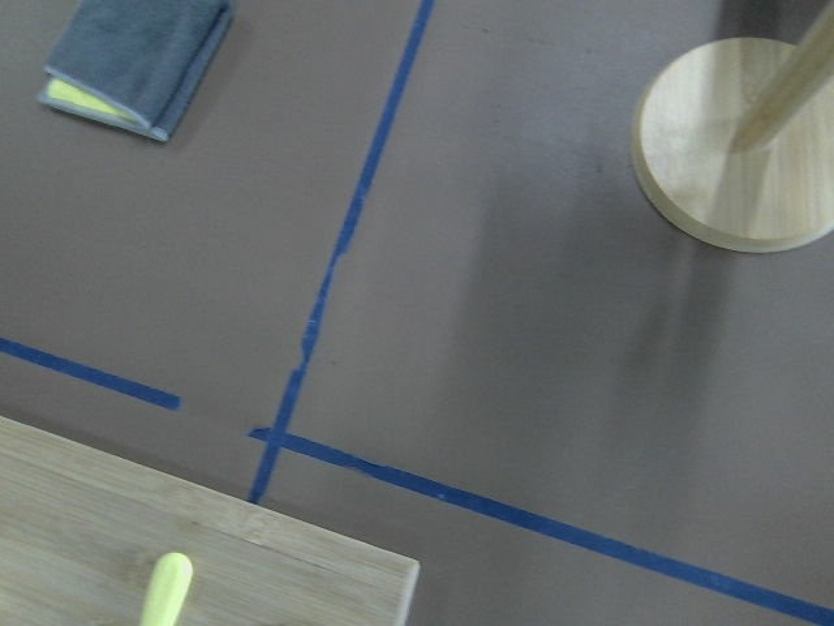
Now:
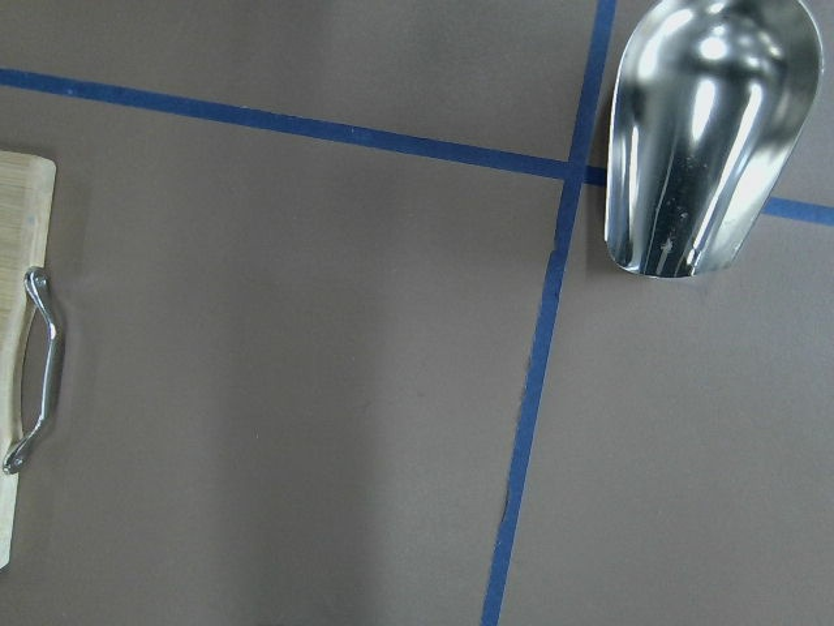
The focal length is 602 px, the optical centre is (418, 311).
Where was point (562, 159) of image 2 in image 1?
out of view
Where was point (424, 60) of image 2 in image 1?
[786, 517]
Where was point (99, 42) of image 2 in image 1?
[475, 455]
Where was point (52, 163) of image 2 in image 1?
[416, 563]
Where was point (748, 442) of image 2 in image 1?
out of view
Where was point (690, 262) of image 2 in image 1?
out of view
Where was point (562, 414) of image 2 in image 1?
out of view
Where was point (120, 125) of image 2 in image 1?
[484, 535]
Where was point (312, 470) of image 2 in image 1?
out of view
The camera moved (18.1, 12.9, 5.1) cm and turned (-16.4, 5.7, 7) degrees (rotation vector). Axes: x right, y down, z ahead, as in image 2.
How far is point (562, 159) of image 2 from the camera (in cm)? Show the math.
Same point in image 1: out of view, so can't triangulate
Depth by eye ~ 33.6 cm
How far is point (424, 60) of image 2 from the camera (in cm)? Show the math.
Same point in image 1: (786, 517)
Lens distortion: small
Without the rotation = (786, 517) rotated by (16.4, -5.7, -7) degrees = (705, 294)
Disparity in x = 705 - 424 = 281 px
Pixels from centre = 705 - 418 = 287 px
Depth = (focal length * move right - pixels from centre * move ahead) / disparity = (602 * 18.1 - 287 * 5.1) / 281 = (10896.2 - 1463.7) / 281 = 9432.5 / 281 = 33.6 cm
